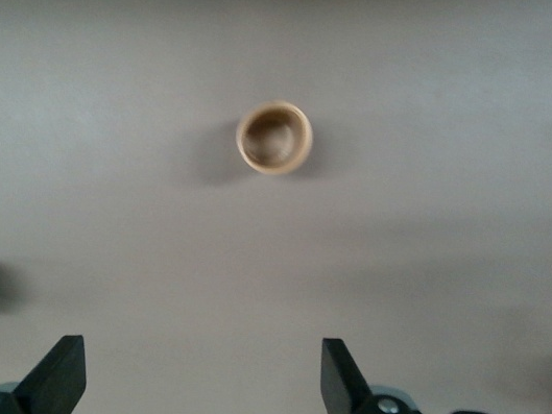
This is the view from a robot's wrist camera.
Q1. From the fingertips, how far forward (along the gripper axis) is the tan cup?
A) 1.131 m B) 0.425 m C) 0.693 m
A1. B

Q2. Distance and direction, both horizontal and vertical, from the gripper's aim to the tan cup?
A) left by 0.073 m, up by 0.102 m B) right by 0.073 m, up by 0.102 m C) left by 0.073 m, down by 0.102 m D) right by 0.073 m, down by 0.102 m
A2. B

